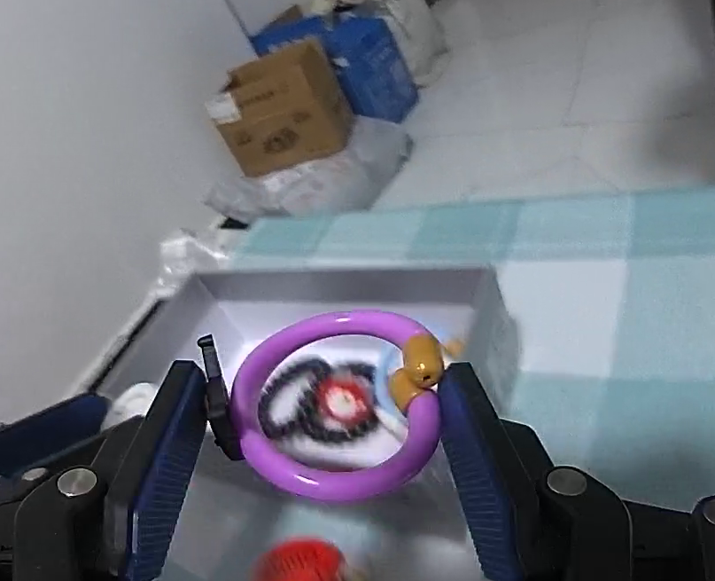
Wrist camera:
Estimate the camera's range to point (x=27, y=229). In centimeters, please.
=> Roughly 89.1 cm.
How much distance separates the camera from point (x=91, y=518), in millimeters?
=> Roughly 70 mm.
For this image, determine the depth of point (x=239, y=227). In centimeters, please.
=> Roughly 123.5 cm.
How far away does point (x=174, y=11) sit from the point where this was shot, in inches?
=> Roughly 43.2 in.
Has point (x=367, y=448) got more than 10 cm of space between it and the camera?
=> Yes.
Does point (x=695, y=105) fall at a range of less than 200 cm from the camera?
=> Yes.
